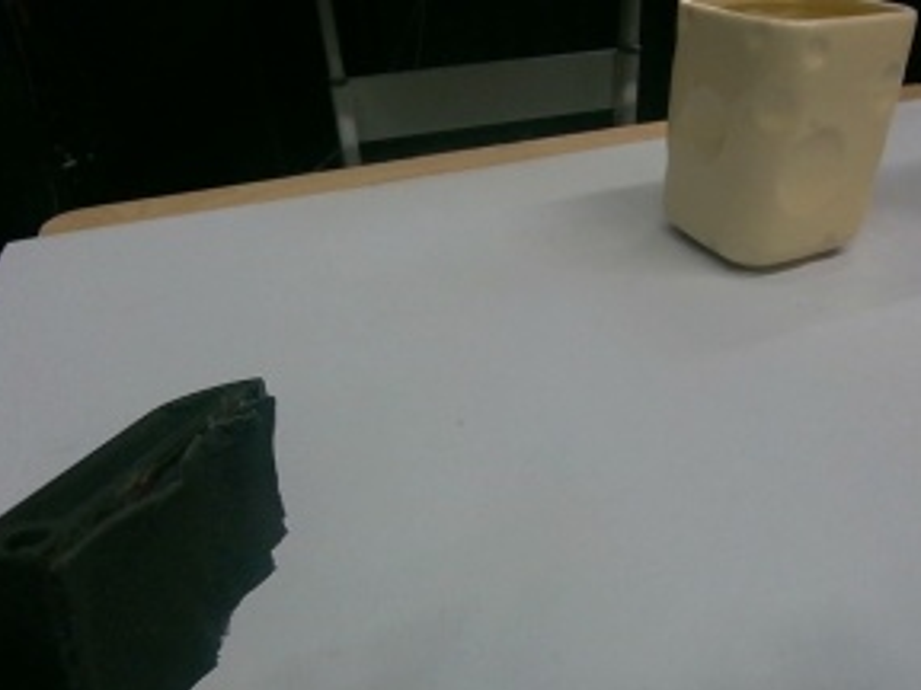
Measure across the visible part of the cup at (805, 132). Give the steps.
Actual size ≈ 9.7 cm
Opposite edges: (670, 124), (884, 138)
Size in the image = √((884 - 670)² + (138 - 124)²) = 214 px
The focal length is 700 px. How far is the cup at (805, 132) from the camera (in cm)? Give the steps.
Depth = focal length · actual size / size in the image = 700 · 9.7 / 214 = 31.7 cm
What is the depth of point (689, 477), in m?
0.226
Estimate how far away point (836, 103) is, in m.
0.291
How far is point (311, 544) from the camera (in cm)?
20.4
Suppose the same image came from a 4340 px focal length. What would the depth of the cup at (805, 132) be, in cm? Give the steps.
Depth = focal length · actual size / size in the image = 4340 · 9.7 / 214 = 196.7 cm
